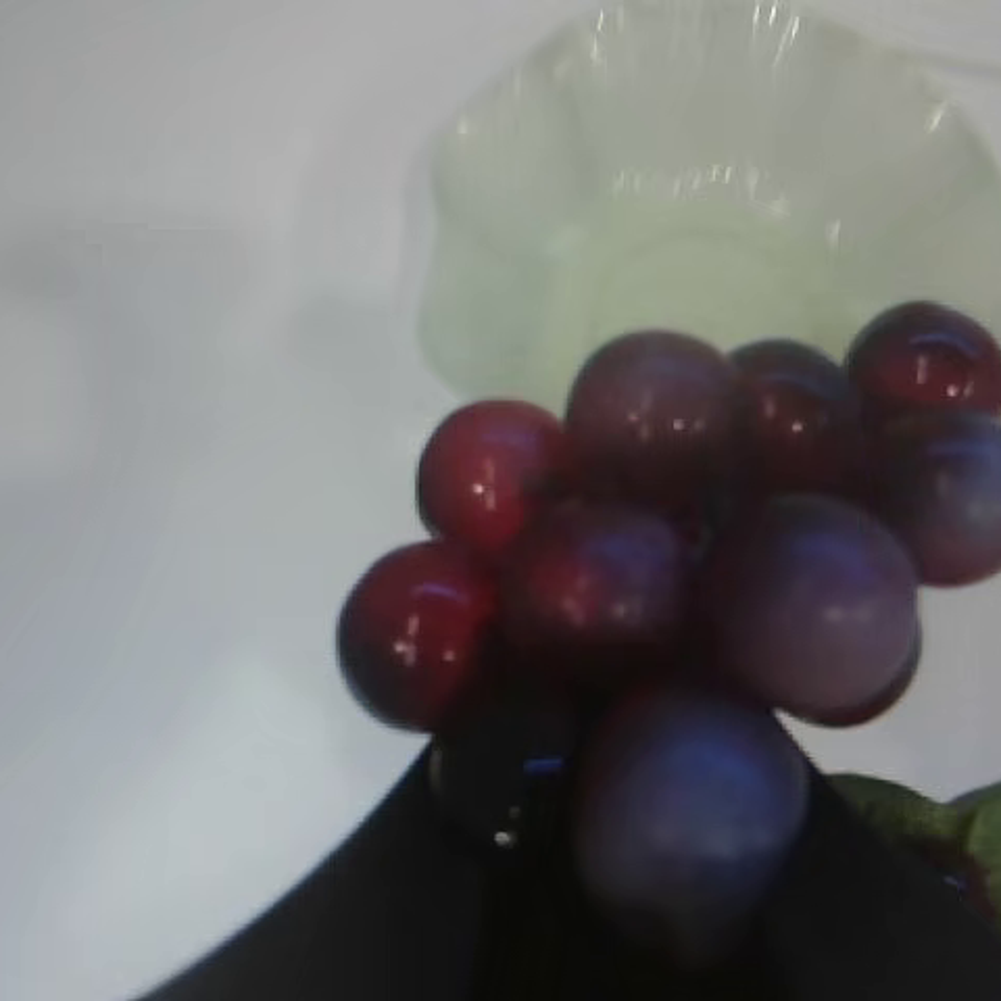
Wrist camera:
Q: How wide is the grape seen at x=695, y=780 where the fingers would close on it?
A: I'd put it at 1.7 cm.
